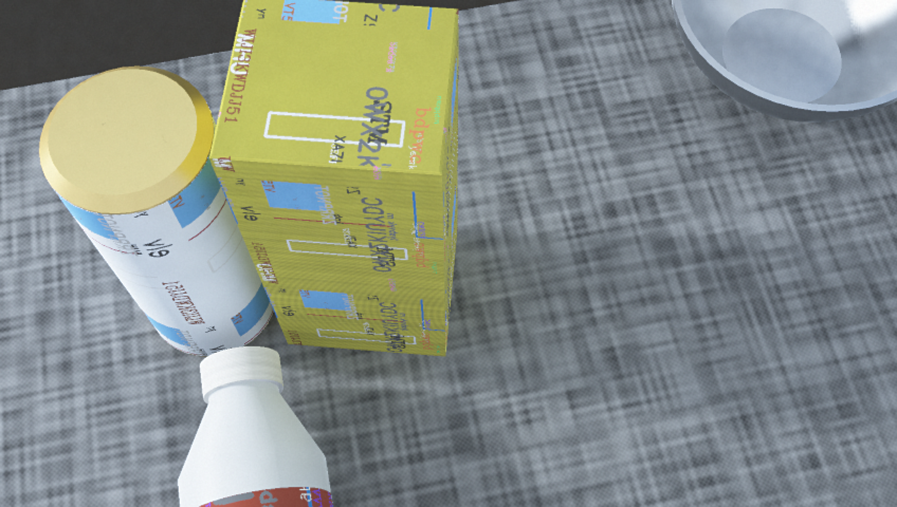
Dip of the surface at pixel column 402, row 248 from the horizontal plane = 90°
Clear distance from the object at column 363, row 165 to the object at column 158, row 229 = 7mm
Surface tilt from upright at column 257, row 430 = 59°
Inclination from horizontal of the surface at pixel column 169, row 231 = 90°
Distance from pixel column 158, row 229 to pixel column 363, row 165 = 75mm
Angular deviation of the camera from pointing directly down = 25°
